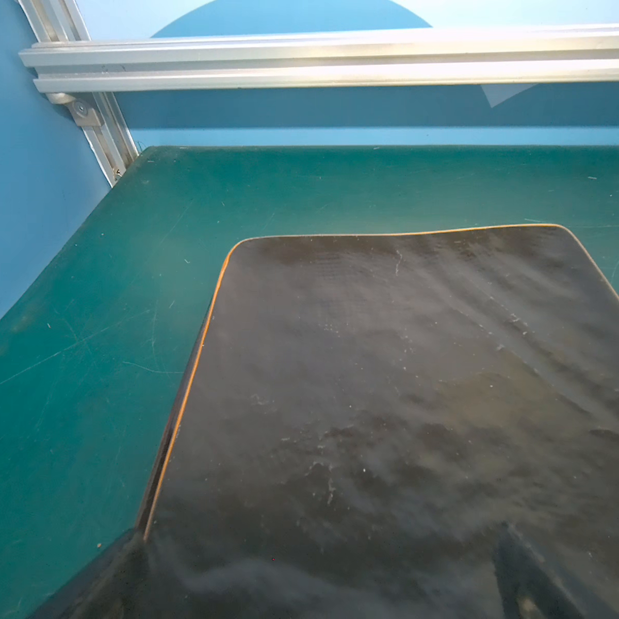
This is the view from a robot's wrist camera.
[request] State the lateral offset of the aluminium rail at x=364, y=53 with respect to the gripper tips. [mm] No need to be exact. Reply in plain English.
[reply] The horizontal offset in the image from the tool tip to the aluminium rail is 44 mm right.
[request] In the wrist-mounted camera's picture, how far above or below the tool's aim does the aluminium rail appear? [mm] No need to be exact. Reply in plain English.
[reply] The up/down offset of the aluminium rail from the tool axis, in the gripper's frame, is 161 mm up.
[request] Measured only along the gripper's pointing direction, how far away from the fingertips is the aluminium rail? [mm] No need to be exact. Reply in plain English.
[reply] Along the gripper's pointing direction, the aluminium rail lies ahead of the fingertips by 294 mm.
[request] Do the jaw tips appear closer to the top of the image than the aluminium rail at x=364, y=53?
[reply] No.
